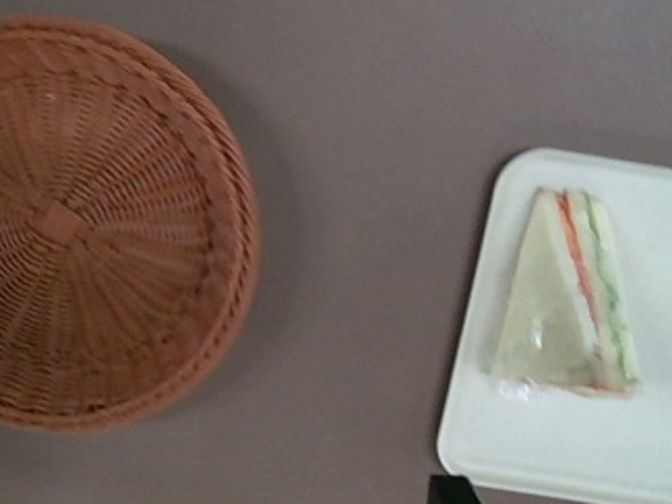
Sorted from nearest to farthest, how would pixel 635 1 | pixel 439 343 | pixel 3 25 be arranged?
pixel 3 25
pixel 635 1
pixel 439 343

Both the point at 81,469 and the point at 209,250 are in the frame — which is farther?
the point at 81,469

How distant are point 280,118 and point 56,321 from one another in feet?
0.74

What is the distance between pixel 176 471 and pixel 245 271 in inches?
7.89

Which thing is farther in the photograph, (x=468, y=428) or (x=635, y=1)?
(x=468, y=428)

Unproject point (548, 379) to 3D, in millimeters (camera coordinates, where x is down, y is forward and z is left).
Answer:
(96, 626, -159)

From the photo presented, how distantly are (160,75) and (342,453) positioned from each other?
1.066 feet

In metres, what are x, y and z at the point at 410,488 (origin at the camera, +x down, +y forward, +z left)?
(0.187, 0.649, -0.057)

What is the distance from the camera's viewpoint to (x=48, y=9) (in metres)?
0.55

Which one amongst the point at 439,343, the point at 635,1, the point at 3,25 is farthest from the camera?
the point at 439,343

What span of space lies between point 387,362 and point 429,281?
0.231 ft

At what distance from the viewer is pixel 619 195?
59.5 cm

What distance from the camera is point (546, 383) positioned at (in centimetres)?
62.6

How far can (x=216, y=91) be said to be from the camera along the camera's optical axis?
0.57 m

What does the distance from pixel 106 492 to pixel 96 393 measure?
11.3 centimetres

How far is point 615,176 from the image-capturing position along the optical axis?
0.59 metres

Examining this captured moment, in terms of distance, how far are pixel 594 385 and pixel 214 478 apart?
0.992ft

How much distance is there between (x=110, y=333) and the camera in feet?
1.94

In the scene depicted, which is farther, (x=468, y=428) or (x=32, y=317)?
(x=468, y=428)

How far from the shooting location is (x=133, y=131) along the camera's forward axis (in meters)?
0.56

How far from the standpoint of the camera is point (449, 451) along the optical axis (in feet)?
2.10

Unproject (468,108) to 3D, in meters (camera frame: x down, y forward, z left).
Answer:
(-0.102, 0.577, -0.092)

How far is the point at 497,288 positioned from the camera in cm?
60.8
